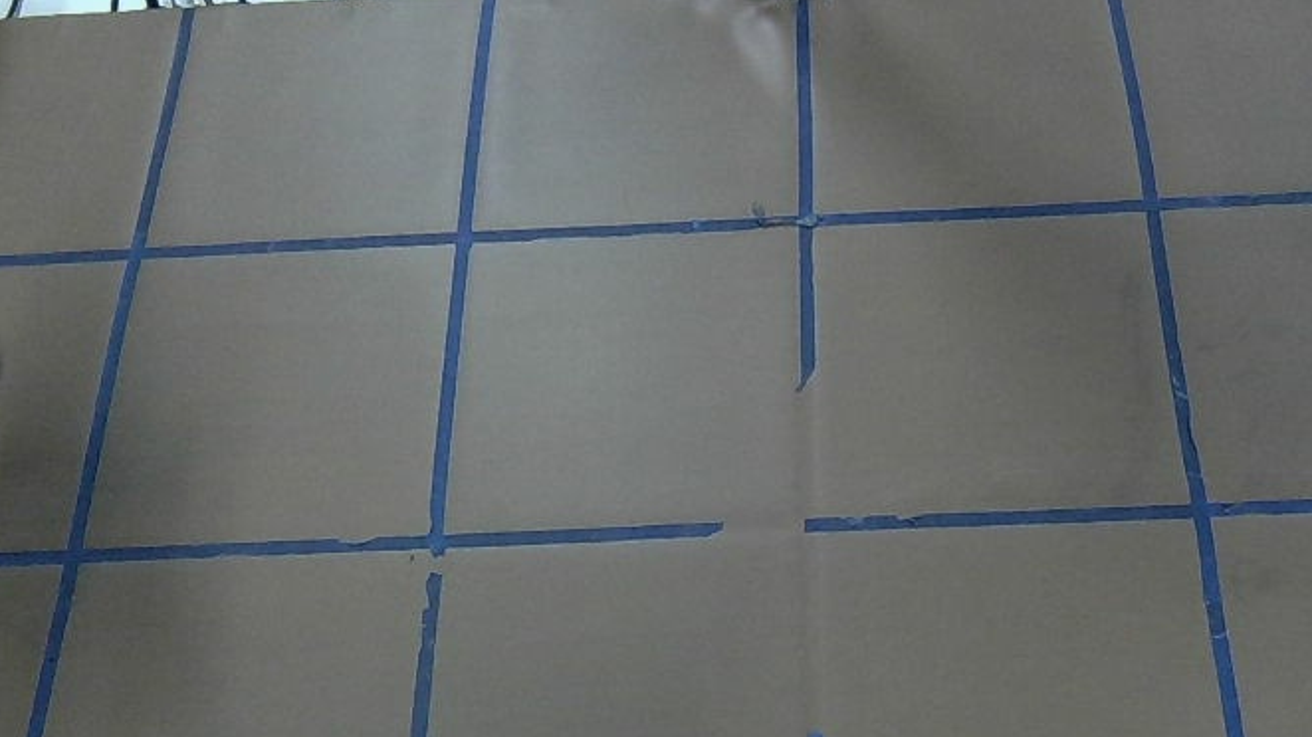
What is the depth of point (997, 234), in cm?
96.8
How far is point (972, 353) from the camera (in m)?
0.933
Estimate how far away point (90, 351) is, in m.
0.973
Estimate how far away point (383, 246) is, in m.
0.993
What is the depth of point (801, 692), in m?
0.838
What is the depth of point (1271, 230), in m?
0.954
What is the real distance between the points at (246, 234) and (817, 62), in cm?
44.1
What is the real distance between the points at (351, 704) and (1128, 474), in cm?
51.2
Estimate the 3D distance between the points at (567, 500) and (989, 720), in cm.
30.7
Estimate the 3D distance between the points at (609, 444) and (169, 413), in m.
0.309
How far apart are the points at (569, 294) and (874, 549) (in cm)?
29.2
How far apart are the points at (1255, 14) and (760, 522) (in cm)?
55.5
